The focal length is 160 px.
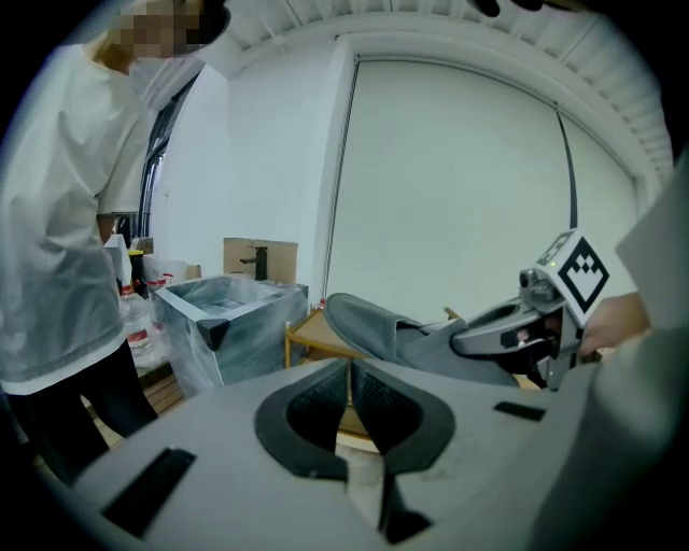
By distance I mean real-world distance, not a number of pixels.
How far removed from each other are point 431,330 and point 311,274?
2.281 feet

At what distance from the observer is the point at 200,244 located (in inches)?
41.30

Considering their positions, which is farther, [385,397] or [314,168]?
[314,168]

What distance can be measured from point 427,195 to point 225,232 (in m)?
1.301

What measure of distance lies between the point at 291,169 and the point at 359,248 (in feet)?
1.907

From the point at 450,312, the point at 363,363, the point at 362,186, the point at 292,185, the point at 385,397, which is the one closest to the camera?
the point at 385,397

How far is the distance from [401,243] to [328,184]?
1.679ft

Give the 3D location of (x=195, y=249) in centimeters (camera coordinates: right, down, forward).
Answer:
(-128.3, -22.8, 107.8)

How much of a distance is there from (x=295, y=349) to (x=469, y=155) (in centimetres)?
142.3

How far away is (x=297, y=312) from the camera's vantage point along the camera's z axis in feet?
2.330

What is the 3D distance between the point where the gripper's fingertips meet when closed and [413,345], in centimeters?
9.5

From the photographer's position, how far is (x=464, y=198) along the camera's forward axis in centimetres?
73.9

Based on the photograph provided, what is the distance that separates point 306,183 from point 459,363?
89.4cm

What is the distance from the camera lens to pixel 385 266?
2.931 feet

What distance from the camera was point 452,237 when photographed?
78.9cm

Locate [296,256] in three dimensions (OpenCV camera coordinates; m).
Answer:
(-0.255, -0.099, 0.807)

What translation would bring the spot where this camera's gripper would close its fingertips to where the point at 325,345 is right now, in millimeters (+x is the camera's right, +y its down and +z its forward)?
(-80, 194, 431)

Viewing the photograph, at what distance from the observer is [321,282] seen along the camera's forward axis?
0.933 metres

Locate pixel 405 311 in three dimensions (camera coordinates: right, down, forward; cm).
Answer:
(34.5, 20.9, 90.5)

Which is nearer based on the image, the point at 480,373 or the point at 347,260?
the point at 480,373

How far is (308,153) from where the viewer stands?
2.385ft

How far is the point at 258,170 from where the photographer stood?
0.824 metres

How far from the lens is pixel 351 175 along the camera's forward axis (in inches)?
34.00

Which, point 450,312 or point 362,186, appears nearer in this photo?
point 450,312

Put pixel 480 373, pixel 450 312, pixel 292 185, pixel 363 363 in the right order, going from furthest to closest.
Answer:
1. pixel 292 185
2. pixel 450 312
3. pixel 480 373
4. pixel 363 363

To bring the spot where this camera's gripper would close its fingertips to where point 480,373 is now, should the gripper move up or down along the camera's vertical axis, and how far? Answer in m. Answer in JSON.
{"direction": "down", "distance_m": 0.061}

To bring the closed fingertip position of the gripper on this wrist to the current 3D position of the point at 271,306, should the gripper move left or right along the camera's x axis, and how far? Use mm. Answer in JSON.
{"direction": "left", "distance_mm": 267}
